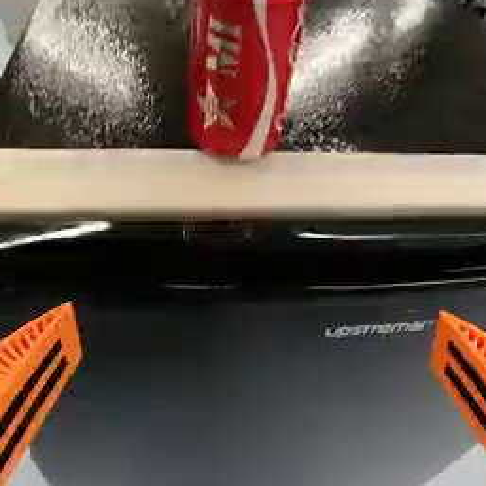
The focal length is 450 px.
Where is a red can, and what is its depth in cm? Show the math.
Location: (248, 19)
Edges: (192, 43), (291, 59)
Span in pixels = √((291 − 192)² + (59 − 43)²) = 100 px
Physical span ≈ 5.1 cm
Depth = focal length × physical span / span in pixels = 450 × 5.1 / 100 = 22.9 cm
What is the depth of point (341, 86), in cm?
37.1
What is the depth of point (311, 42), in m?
0.425
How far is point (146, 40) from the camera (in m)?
0.389
